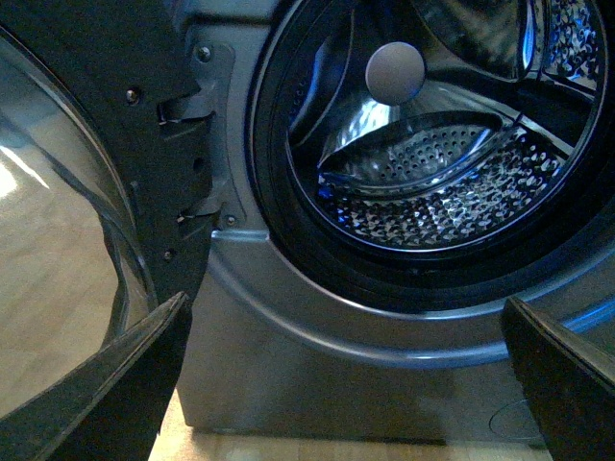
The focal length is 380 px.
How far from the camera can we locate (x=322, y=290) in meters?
0.424

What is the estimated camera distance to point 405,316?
0.444 metres

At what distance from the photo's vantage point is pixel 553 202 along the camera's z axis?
17.05 inches

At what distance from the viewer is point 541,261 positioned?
417 millimetres

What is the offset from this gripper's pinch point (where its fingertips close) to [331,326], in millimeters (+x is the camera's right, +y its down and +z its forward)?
(18, 88, 353)

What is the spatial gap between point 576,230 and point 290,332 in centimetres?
32.7

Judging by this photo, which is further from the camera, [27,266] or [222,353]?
[222,353]

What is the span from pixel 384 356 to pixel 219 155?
1.010 feet

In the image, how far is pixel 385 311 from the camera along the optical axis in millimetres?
442

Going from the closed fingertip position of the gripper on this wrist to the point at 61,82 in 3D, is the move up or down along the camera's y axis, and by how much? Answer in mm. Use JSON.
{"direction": "up", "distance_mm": 95}

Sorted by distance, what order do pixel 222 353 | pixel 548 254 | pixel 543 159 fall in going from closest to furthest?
1. pixel 548 254
2. pixel 222 353
3. pixel 543 159

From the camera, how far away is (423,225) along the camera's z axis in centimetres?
65.3

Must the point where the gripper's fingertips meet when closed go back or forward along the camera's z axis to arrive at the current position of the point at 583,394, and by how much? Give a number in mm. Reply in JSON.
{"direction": "back", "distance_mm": 29}

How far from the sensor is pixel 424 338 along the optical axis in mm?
462

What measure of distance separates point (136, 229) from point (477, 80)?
695mm

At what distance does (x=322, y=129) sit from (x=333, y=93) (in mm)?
72

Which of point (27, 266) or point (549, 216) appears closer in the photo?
point (27, 266)

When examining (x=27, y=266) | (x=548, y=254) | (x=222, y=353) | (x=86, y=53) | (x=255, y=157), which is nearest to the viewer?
(x=27, y=266)

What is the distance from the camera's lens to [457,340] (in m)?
0.462

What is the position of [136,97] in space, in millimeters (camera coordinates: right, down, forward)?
(-105, -86, 236)

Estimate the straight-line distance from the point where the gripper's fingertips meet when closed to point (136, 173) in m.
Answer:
0.200

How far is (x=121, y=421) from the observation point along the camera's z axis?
0.070 m

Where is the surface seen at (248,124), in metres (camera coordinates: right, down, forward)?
(-0.050, -0.095, 0.326)

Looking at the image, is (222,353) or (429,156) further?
(429,156)

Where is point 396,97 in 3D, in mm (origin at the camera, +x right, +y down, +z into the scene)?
(169, -262, 724)

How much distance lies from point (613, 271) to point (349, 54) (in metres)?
0.514

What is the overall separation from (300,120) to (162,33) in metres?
0.522
